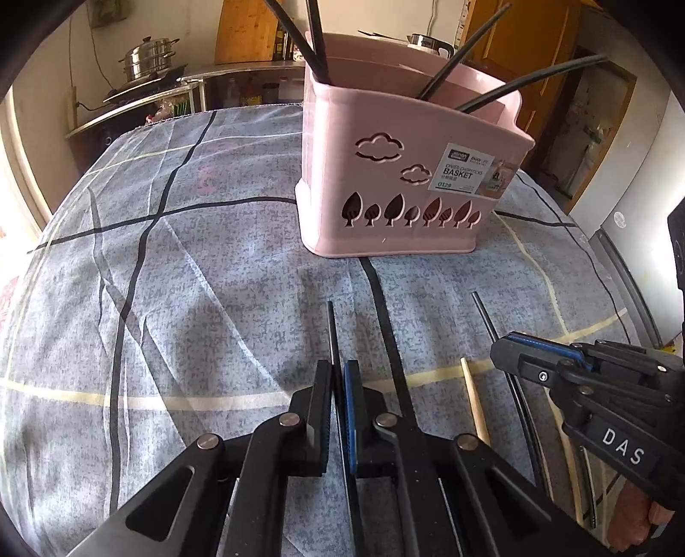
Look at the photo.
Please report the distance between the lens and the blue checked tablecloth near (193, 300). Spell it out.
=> Fourteen centimetres
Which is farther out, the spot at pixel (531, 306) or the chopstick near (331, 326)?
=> The spot at pixel (531, 306)
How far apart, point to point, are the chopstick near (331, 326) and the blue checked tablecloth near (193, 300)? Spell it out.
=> Eight centimetres
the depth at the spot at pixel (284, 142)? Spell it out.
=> Twenty-six centimetres
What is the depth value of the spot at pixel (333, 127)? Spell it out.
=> Ten centimetres
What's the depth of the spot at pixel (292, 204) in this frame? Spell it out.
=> Twenty centimetres
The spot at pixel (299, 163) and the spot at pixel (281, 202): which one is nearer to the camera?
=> The spot at pixel (281, 202)
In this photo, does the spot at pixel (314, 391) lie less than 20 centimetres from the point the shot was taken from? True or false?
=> True
